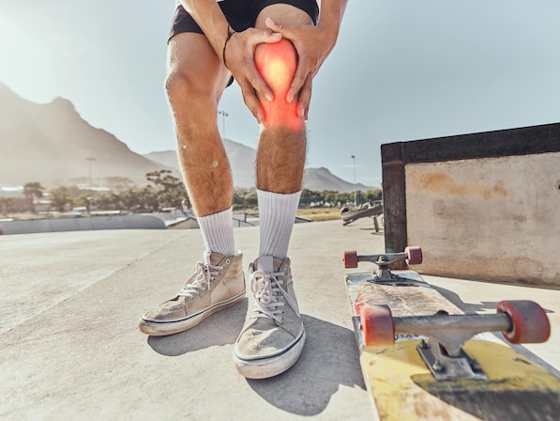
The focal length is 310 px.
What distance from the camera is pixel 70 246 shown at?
4.02m

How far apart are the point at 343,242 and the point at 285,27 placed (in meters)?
2.53

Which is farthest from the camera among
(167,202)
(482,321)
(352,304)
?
(167,202)

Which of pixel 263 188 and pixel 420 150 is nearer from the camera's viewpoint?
pixel 263 188

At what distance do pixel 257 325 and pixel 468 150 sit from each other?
1.55 metres

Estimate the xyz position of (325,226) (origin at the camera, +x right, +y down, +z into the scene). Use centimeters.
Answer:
(85, 31, 573)

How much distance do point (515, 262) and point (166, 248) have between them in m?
3.02

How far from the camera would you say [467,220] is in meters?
1.76

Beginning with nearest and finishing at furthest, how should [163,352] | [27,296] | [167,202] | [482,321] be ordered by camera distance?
[482,321], [163,352], [27,296], [167,202]

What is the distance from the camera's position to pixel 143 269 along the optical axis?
89.1 inches

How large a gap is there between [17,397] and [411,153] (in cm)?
200

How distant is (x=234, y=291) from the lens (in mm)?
1404

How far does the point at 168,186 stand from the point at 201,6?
175 ft

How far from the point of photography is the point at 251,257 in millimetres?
2744

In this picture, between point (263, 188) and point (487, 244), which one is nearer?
point (263, 188)

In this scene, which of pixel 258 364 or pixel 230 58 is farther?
pixel 230 58

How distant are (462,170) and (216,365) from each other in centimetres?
165

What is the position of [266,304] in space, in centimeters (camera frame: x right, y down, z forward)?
(-5, 32, 106)

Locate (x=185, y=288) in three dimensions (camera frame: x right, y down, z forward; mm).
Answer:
(-391, 319, 1276)

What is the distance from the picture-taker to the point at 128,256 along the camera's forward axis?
2.96 meters

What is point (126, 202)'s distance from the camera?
47455mm

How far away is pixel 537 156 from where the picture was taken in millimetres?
1599

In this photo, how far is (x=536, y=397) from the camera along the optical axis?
0.57 metres
